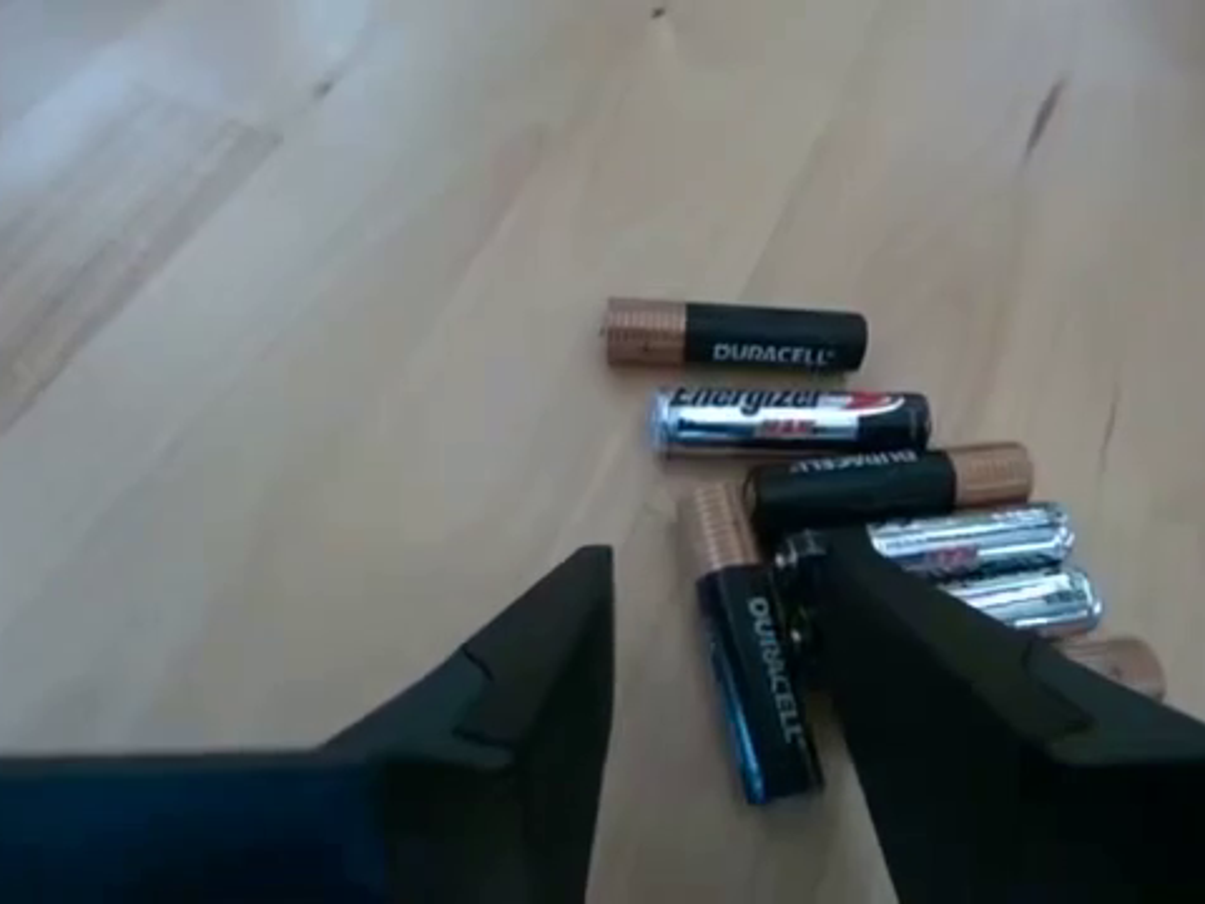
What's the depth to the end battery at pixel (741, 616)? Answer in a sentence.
The depth at the end battery at pixel (741, 616) is 10.9 centimetres.

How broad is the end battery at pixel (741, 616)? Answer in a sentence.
The physical width of the end battery at pixel (741, 616) comes out to 1.1 centimetres.

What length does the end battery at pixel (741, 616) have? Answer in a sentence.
The maximum extent of the end battery at pixel (741, 616) is roughly 4.3 centimetres.

